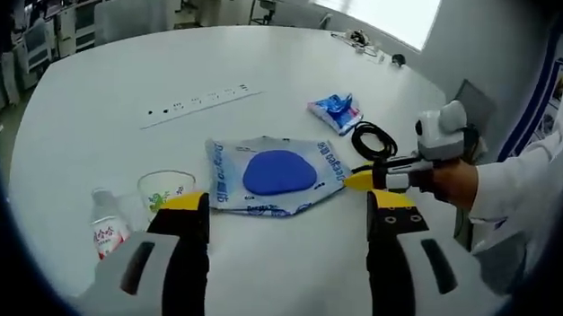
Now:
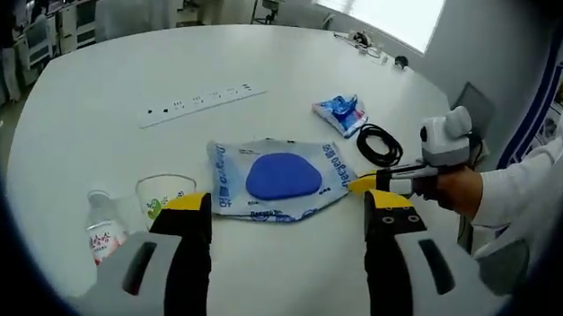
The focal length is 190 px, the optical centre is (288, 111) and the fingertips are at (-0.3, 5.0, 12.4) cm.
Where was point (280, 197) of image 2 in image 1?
[276, 192]
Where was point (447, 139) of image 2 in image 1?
[442, 133]
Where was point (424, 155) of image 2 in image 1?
[419, 148]
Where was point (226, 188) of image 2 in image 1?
[224, 184]
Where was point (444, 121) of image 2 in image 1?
[439, 115]
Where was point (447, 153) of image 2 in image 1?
[442, 147]
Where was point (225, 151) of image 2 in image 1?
[223, 148]
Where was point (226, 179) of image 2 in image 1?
[224, 176]
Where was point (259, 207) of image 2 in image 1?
[256, 202]
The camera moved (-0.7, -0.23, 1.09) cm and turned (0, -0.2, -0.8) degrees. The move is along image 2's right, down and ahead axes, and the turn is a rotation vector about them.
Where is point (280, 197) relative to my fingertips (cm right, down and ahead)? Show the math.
Match in image 1: (276, 192)
Lens distortion: small
Without the rotation = (276, 192) rotated by (0, 0.2, 0.8) degrees = (276, 192)
Shift in y = 192 − 197 = -5 px, too small to triangulate
Depth by eye ≈ 23.2 cm
Right of the camera ≈ -1.0 cm
Down from the camera ≈ 11.3 cm
Offset = (right, down, depth) − fingertips = (-1.0, 11.3, 23.2) − (-0.3, 5.0, 12.4) = (-0.7, 6.3, 10.8) cm
Would closing now pinch that exact spot? no
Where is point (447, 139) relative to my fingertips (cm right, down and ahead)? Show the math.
Match in image 1: (442, 133)
Lens distortion: too large to triangulate
Depth by eye ≈ 17.7 cm
Right of the camera ≈ 20.5 cm
Down from the camera ≈ 3.7 cm
Offset = (right, down, depth) − fingertips = (20.5, 3.7, 17.7) − (-0.3, 5.0, 12.4) = (20.8, -1.3, 5.3) cm
Would closing now pinch that exact spot? no
